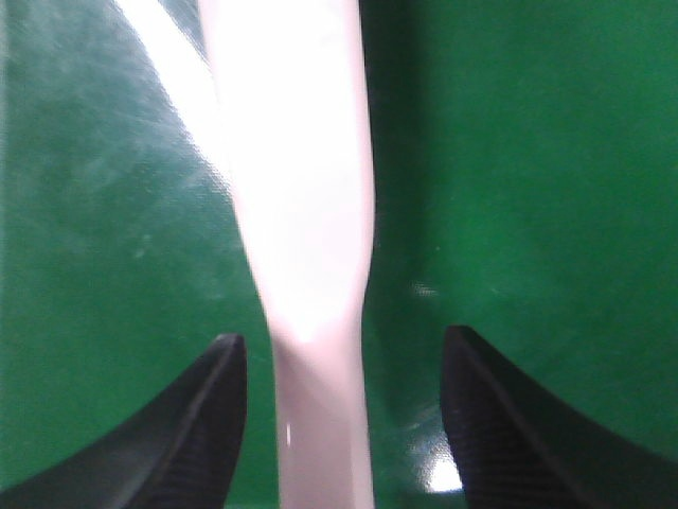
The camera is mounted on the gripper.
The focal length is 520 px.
**distance from camera to point (301, 163)?**
approximately 5 in

**How far away from the viewer does point (584, 156) sit?**
approximately 7 in

**What's the camera's distance to point (63, 299)?**
approximately 8 in

**i need the depth for point (177, 215)**
approximately 8 in

